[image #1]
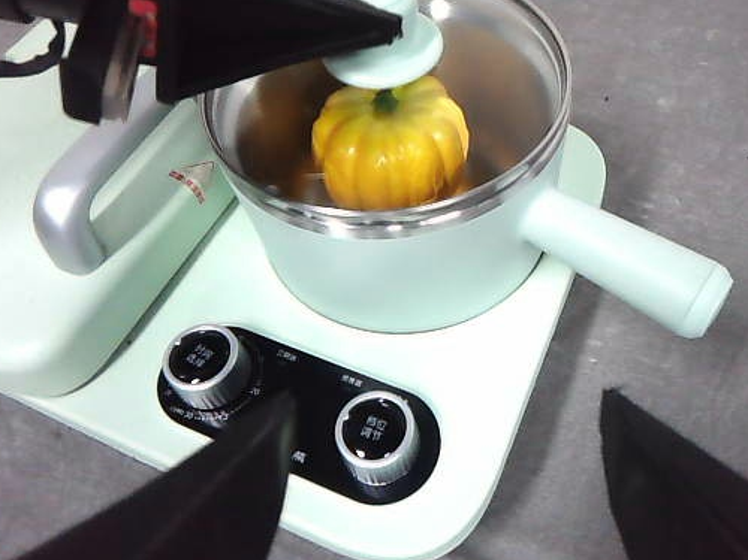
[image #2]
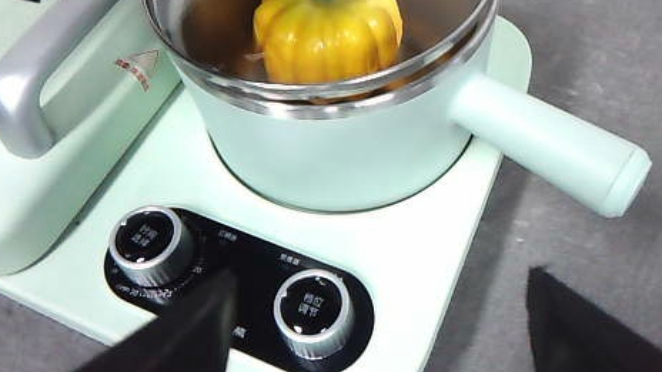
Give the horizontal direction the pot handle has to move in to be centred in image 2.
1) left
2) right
1
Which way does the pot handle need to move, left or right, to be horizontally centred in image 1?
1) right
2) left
2
